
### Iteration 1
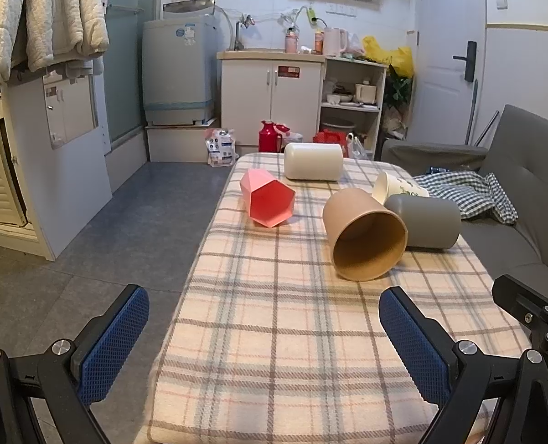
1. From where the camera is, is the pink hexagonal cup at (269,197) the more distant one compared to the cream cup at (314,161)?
No

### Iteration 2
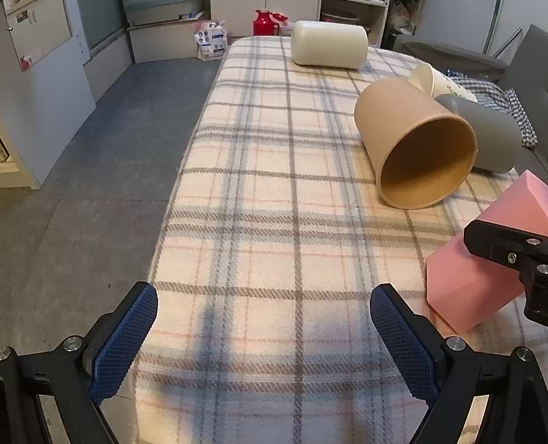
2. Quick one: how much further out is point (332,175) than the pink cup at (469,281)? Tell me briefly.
That's about 9.8 cm.
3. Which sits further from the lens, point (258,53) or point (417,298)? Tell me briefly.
Point (258,53) sits farther back.
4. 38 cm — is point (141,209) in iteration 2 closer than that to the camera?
No
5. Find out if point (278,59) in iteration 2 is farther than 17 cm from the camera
Yes
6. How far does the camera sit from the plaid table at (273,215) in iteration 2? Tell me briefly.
Depth: 20.1 cm.
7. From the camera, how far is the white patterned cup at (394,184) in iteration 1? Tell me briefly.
About 39.1 cm from the camera.
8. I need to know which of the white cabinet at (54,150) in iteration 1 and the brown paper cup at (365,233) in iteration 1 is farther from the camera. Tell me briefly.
The white cabinet is the more distant one.
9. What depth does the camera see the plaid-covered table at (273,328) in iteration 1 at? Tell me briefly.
Maybe 24.6 cm.
